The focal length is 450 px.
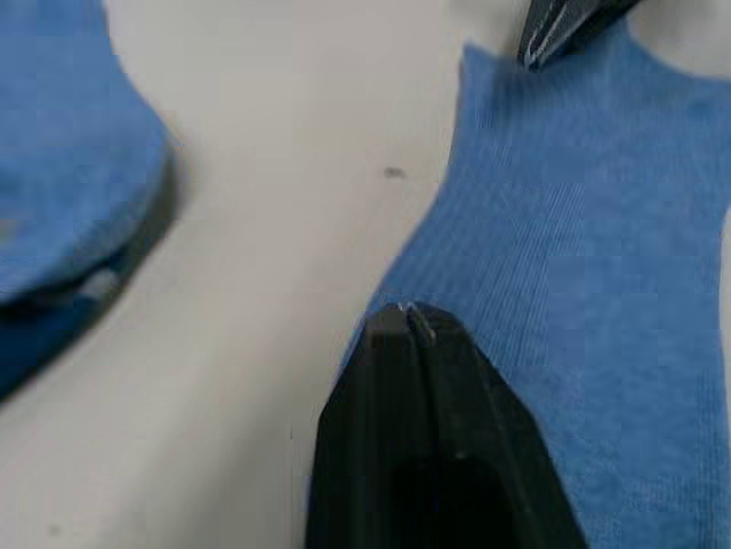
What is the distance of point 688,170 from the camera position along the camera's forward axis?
0.142m

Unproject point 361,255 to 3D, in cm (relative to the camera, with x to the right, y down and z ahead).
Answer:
(-0.1, -0.5, 12.9)

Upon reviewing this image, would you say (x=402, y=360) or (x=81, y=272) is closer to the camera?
(x=402, y=360)

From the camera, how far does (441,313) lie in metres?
0.082

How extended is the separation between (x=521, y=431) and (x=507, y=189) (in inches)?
3.53

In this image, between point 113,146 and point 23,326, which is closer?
point 23,326

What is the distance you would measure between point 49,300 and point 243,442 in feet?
0.202

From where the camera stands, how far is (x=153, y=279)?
0.129 m

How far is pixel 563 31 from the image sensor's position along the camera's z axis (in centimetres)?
16.0

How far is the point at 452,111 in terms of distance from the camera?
0.169 metres

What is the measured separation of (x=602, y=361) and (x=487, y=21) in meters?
0.165

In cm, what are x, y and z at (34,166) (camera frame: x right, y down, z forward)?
(-10.1, -3.3, 13.8)

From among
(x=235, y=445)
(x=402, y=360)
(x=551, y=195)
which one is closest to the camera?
(x=402, y=360)

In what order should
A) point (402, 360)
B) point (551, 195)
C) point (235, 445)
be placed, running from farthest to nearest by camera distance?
point (551, 195)
point (235, 445)
point (402, 360)

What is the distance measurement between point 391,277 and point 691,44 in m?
0.180

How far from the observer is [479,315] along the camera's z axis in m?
0.106

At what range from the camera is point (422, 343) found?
7.3 cm

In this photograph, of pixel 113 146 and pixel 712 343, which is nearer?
pixel 712 343

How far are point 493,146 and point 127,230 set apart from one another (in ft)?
0.378

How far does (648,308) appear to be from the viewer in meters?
0.108

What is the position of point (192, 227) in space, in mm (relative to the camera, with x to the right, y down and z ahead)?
(-53, -14, 140)

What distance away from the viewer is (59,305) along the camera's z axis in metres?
0.113

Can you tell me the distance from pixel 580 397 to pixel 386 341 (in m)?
0.049
